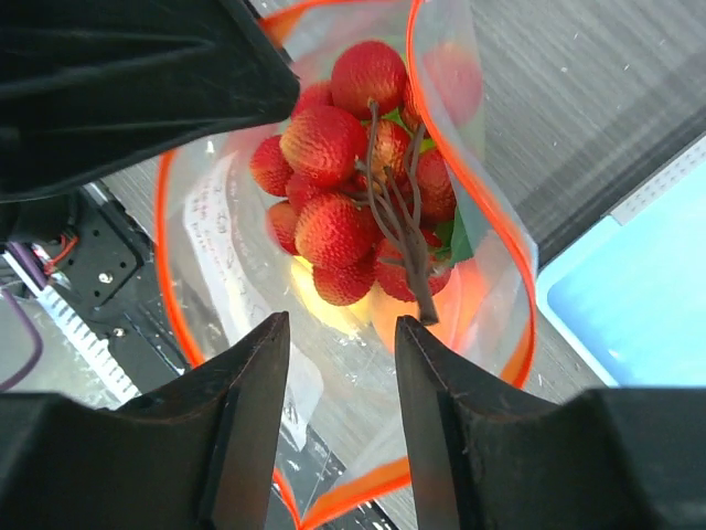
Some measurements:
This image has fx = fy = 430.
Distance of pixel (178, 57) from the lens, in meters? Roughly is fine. About 0.09 meters.
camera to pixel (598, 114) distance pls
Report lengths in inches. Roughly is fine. About 13 inches.
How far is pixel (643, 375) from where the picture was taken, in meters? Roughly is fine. About 0.32 meters.
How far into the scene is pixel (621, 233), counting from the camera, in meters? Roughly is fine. About 0.32 meters.
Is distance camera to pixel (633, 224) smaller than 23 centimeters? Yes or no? No.
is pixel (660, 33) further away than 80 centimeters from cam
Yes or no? No.
